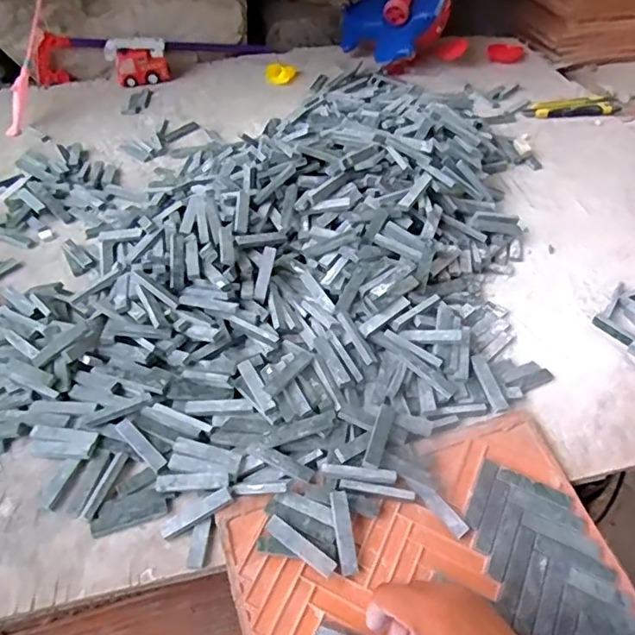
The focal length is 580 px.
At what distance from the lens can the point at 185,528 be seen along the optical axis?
1.529 ft

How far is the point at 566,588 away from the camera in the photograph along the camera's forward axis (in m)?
0.440

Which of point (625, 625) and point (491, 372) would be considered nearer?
point (625, 625)

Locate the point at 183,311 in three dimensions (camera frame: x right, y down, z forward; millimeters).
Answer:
(-137, -7, 590)

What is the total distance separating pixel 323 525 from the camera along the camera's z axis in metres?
0.465

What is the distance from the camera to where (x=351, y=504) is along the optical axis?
0.474 m

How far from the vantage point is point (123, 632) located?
56.2 cm

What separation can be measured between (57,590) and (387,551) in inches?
10.07

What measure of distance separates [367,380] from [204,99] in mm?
594

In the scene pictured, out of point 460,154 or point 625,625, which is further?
point 460,154

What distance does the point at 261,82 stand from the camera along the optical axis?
957 millimetres

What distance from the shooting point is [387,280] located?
60.1 cm

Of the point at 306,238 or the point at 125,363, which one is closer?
the point at 125,363

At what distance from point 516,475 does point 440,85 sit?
683mm

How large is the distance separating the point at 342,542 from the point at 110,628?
0.911ft

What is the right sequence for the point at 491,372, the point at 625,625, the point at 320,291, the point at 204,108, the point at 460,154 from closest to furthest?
the point at 625,625 → the point at 491,372 → the point at 320,291 → the point at 460,154 → the point at 204,108

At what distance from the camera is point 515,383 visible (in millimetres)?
551

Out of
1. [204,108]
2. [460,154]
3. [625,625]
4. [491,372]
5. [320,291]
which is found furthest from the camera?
[204,108]

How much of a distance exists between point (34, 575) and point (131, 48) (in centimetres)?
79.7

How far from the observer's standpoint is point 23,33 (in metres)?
0.922

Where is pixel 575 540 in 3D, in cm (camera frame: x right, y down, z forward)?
(20.5, 17.8, 46.0)

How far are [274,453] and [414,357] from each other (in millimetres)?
161

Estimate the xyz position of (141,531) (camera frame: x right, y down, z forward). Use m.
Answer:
(-0.143, 0.175, 0.472)
